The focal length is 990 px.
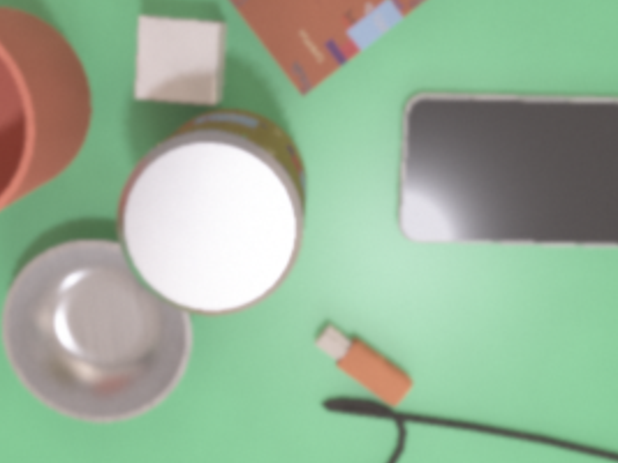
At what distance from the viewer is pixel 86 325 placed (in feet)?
1.665

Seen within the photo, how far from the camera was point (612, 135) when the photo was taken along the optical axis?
0.481 meters

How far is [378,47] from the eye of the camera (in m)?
0.482

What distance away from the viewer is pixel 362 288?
0.506 meters

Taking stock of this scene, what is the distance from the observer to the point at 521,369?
0.514 m
